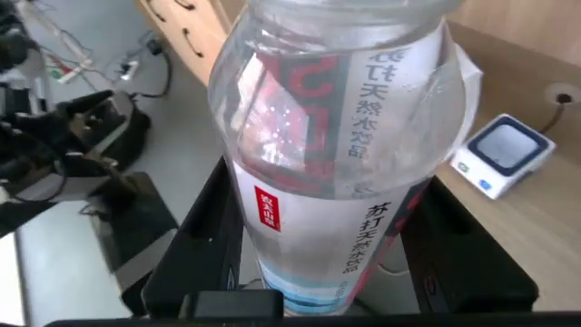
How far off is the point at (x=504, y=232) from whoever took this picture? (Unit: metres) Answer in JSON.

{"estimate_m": 0.481}

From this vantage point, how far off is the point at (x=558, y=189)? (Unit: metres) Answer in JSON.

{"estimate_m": 0.492}

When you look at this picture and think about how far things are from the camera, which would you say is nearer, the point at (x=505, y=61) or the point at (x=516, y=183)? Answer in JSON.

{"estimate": "point at (x=516, y=183)"}

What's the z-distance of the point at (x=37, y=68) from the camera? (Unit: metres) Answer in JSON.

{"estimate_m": 1.352}

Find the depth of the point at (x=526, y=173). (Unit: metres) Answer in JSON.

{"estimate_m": 0.461}

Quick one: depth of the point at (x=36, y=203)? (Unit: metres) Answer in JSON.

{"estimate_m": 0.524}

